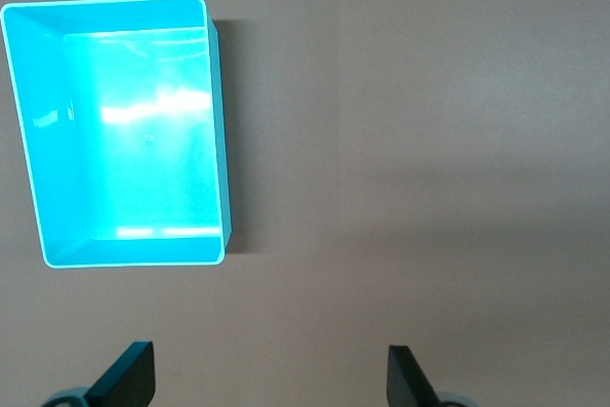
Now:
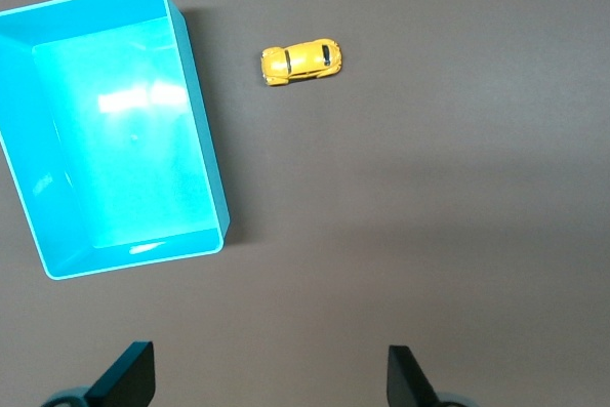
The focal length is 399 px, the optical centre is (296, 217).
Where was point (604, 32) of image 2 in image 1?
[585, 30]
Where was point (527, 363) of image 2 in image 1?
[521, 358]
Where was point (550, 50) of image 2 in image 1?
[532, 49]
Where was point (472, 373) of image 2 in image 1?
[467, 370]
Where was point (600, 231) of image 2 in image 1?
[589, 225]
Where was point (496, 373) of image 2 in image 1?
[491, 369]
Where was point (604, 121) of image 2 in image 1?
[588, 117]
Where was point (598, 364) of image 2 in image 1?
[591, 358]
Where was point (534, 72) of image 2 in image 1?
[518, 70]
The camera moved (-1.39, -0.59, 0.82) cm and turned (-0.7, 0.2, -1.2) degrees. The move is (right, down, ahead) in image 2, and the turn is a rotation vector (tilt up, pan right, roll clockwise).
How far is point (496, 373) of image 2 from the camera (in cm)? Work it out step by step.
In image 1: (491, 369)
Lens distortion: small
With the camera's turn undone = (491, 369) rotated by (0.7, -0.2, 1.2) degrees = (485, 367)
Shift in x = 485 - 496 = -11 px
Pixels from centre = 485 - 296 = 189 px
Depth = (focal length * move right - pixels from centre * move ahead) / shift = (399 * (-1.39) - 189 * 0.82) / (-11) = (-554.61 - 154.98) / (-11) = -709.59 / (-11) = 64.5 cm
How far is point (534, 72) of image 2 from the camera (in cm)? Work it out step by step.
In image 1: (518, 70)
Lens distortion: small
With the camera's turn undone = (518, 70) rotated by (0.7, -0.2, 1.2) degrees = (520, 69)
Shift in x = 520 - 534 = -14 px
Pixels from centre = 520 - 296 = 224 px
Depth = (focal length * move right - pixels from centre * move ahead) / shift = (399 * (-1.39) - 224 * 0.82) / (-14) = (-554.61 - 183.68) / (-14) = -738.29 / (-14) = 52.7 cm
